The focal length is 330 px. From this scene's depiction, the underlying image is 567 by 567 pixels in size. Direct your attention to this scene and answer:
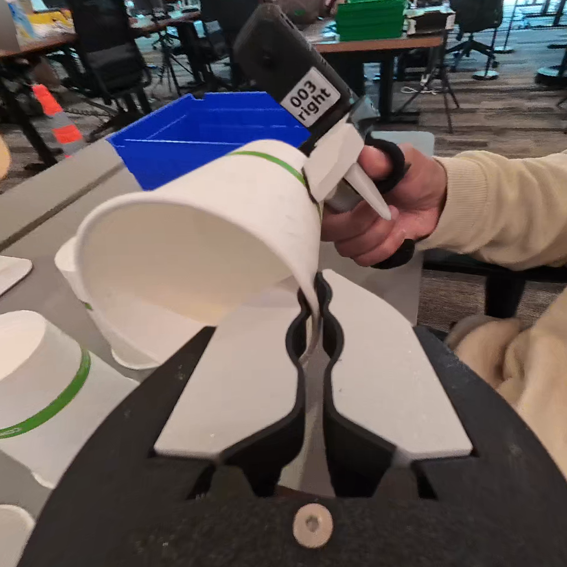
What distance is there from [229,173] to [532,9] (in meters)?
7.274

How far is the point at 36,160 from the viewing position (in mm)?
3065

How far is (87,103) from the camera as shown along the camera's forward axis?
156.44 inches

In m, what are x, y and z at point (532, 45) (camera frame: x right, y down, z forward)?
(2.974, -2.815, 3.705)

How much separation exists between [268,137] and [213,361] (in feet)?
1.960

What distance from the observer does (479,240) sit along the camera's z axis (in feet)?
0.989

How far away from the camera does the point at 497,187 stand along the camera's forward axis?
0.930 ft

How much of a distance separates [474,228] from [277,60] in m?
0.216

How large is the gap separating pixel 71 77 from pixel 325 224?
10.518 feet

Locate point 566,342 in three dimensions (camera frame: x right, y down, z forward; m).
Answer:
(0.251, 0.052, 0.260)

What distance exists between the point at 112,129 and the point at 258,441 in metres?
3.796

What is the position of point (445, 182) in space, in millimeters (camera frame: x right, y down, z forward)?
(140, -85, 269)

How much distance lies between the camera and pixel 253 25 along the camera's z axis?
23.0 cm

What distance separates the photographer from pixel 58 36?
2.429 m

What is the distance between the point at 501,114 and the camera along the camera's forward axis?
2439 millimetres

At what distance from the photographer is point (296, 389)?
0.244ft

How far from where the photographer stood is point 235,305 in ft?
0.516

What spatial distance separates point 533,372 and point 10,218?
29.79 inches

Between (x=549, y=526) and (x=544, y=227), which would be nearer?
(x=549, y=526)
